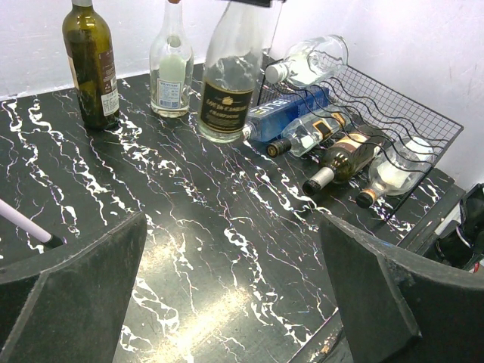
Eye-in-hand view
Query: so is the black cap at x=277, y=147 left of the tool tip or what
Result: no
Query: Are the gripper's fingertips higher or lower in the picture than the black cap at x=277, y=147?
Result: lower
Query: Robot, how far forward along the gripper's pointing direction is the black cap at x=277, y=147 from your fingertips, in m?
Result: 0.327 m
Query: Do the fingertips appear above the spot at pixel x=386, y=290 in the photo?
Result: yes
